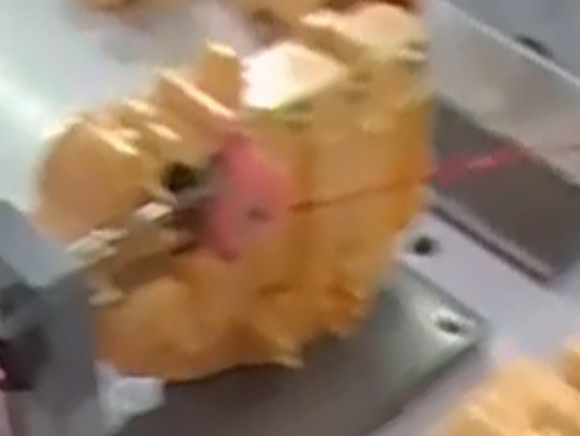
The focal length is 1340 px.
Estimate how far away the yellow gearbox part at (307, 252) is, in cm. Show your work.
Edge pixels: (34, 192), (426, 192)
Real size: about 8.1 cm
Size in the image = 426 - 34 = 392 px
Distance = focal length * real size / size in the image = 1340 * 8.1 / 392 = 27.7 cm
